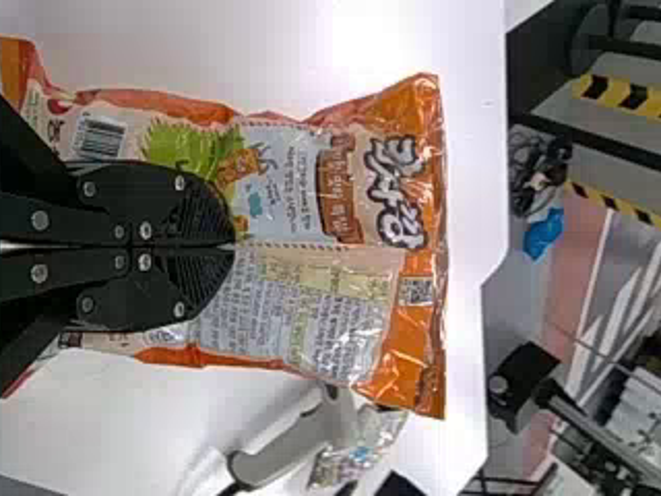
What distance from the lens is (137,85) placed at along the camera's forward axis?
11.10 inches

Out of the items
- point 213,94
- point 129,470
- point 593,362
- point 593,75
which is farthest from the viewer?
point 593,362

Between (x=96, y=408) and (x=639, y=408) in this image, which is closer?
(x=96, y=408)

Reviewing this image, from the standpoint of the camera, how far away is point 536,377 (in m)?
3.337

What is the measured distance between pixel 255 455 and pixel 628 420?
35.740ft

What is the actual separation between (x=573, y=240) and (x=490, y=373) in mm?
1211

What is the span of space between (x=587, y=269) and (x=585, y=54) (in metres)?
2.388

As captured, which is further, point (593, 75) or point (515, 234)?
point (515, 234)

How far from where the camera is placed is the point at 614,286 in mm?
4798

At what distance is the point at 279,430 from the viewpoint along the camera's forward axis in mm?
547

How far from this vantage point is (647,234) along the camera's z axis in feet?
15.388

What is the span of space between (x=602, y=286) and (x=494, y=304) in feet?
7.849

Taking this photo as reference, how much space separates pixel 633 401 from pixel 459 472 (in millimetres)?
9668

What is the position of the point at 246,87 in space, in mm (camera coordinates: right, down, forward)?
(-59, -114, 324)

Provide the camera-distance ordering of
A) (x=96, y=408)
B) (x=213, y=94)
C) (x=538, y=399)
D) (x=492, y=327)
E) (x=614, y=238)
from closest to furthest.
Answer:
(x=213, y=94) < (x=96, y=408) < (x=492, y=327) < (x=538, y=399) < (x=614, y=238)

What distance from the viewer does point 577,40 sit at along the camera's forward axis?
1.934m

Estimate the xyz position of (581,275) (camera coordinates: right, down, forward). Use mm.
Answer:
(2237, 250, 3786)

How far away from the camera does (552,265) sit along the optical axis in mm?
3160

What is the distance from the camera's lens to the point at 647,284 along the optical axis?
20.365 ft

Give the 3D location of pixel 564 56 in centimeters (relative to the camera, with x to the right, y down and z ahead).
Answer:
(109.7, -89.8, 198.6)

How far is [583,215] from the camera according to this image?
3.075 m

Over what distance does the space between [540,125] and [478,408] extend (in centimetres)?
101.4

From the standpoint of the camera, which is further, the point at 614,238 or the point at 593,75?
the point at 614,238
